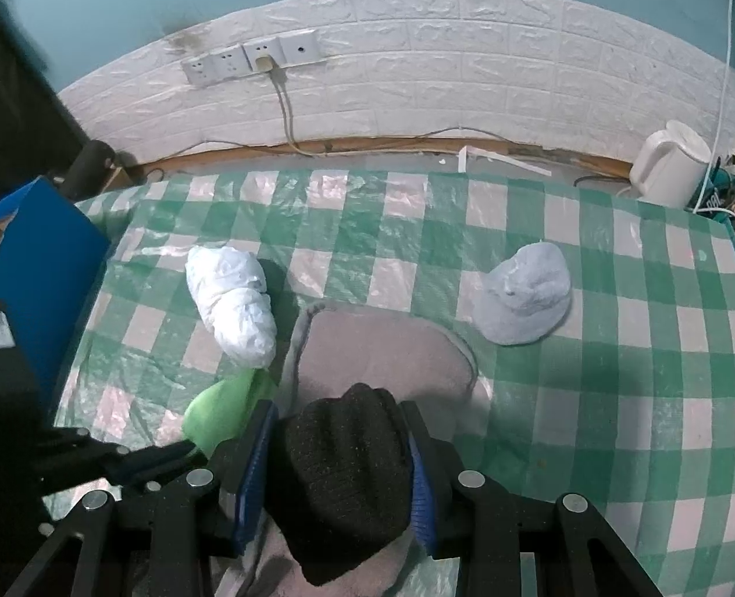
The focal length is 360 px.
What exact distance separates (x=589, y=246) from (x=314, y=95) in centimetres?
71.7

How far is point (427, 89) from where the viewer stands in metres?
0.684

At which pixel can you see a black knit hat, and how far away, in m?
(344,468), 0.097 m

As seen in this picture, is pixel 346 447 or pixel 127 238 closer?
pixel 346 447

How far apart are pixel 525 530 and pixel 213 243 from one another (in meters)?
0.280

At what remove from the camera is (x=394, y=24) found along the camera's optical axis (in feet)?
1.809

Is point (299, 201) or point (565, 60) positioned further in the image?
point (565, 60)

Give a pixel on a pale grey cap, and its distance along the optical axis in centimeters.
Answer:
(525,303), 17.9 centimeters

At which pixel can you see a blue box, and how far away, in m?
[42,270], 0.216 m

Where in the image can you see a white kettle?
(670,163)

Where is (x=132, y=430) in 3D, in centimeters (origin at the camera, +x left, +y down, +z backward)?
(16.8, 9.4, -20.5)

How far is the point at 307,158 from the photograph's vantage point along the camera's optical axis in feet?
2.850

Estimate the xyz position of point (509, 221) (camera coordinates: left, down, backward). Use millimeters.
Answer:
(-104, -56, -244)

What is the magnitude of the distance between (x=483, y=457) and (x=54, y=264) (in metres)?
0.373

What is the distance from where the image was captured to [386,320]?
221mm

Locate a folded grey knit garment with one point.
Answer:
(385, 351)

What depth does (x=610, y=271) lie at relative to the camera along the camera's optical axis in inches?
8.76

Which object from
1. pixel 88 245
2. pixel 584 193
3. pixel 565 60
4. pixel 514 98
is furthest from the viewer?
pixel 514 98

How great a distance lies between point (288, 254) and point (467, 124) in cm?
68.3

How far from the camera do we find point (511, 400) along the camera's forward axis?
20.2 centimetres

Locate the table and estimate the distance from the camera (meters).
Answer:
(612,410), 0.186 meters

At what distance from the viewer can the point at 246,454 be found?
82 mm

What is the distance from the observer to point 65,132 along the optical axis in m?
0.733
